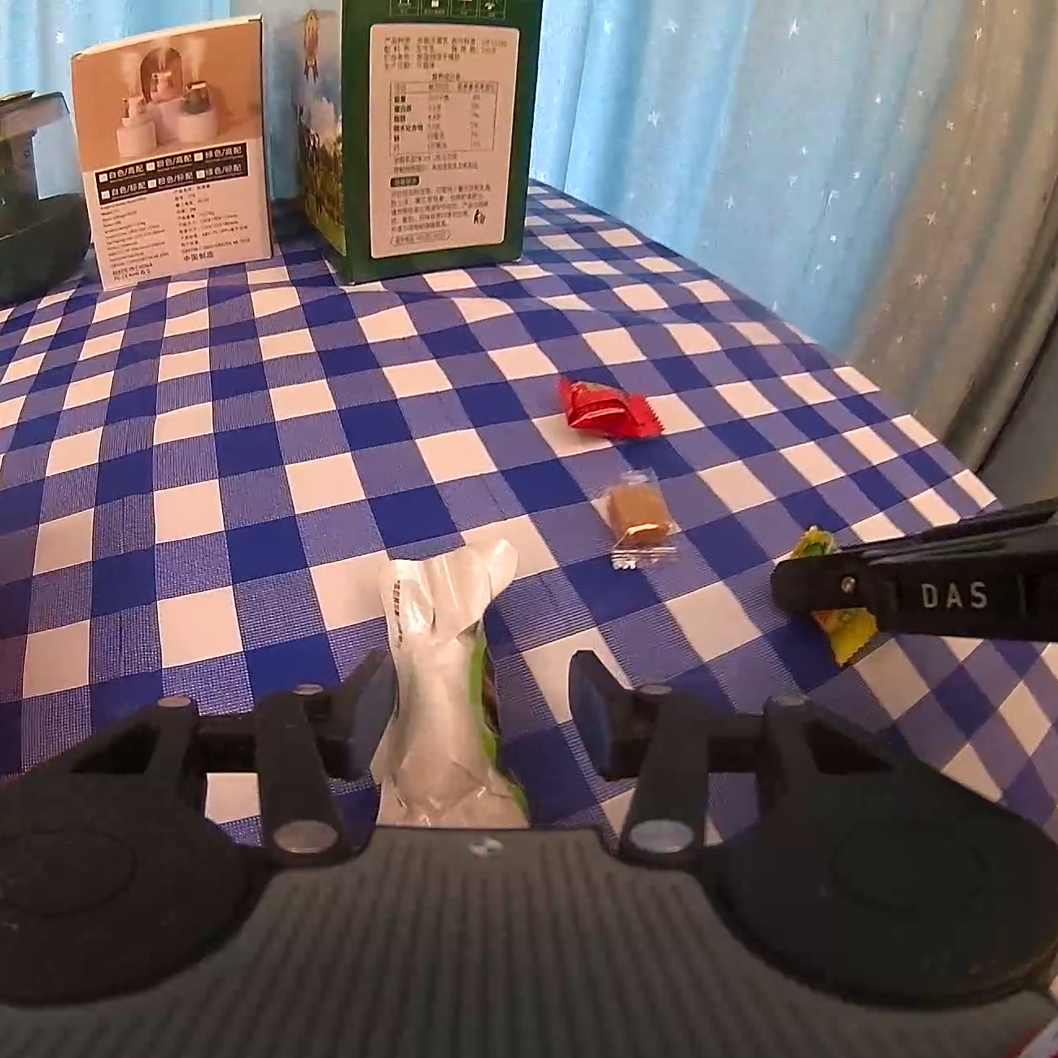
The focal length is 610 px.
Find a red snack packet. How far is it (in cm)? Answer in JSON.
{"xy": [592, 405], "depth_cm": 25.8}
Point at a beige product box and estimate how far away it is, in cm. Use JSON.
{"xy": [168, 108], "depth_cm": 29.1}
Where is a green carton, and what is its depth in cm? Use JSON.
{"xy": [412, 97], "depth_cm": 28.8}
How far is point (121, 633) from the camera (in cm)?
17.5
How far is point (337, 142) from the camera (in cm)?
29.8
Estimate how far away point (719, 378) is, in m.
0.313
